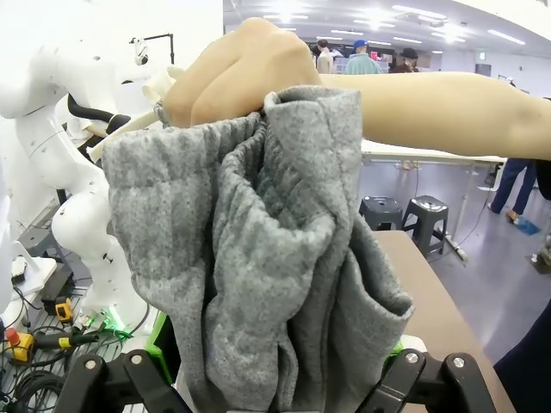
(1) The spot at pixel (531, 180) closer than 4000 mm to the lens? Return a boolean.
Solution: True
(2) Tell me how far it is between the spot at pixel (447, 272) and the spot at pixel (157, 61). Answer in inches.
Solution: 109 in
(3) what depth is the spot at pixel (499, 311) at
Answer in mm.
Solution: 1647 mm
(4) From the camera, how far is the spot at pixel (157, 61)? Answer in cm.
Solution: 214 cm
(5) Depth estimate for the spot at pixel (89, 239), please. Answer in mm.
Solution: 591 mm
